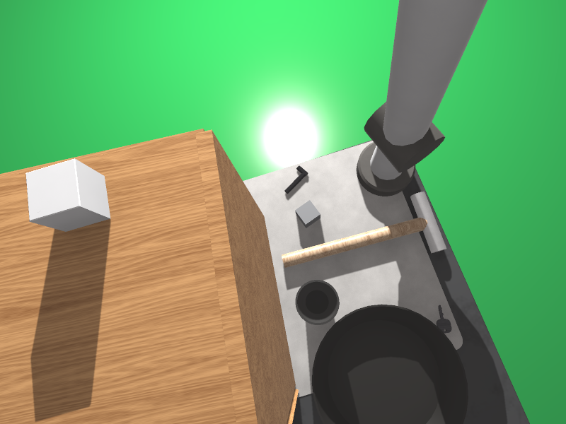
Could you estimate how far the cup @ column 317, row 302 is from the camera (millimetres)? About 626 mm
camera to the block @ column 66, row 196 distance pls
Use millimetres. About 284 mm
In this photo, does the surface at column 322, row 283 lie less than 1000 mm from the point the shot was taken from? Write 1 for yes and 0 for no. 1
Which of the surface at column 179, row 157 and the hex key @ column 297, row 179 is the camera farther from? The hex key @ column 297, row 179
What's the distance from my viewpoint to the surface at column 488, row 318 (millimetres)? About 1394 mm
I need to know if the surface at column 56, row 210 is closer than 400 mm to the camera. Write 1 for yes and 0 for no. 1
